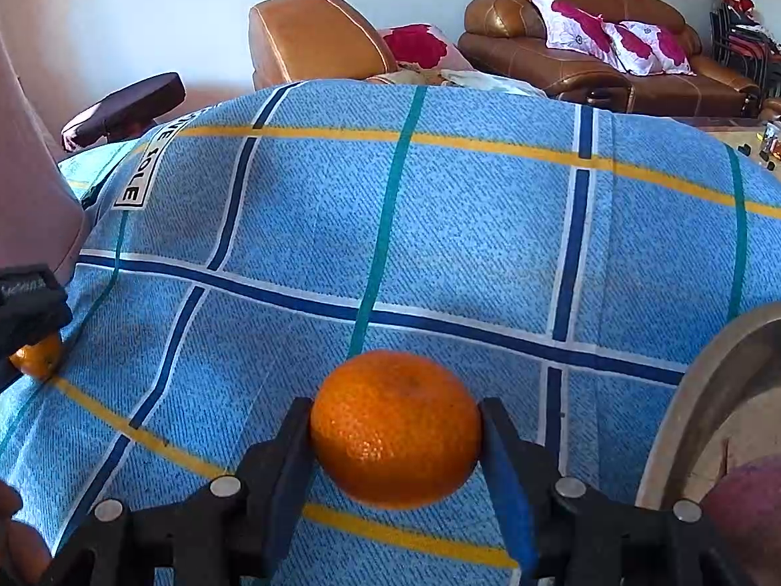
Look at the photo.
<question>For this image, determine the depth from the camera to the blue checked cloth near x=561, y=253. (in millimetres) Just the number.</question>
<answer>152</answer>
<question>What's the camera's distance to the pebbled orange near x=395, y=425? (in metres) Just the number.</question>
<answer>0.096</answer>
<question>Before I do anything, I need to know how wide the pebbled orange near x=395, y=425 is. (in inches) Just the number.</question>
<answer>1.7</answer>
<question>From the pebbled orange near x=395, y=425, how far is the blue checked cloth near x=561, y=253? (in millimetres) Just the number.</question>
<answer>100</answer>
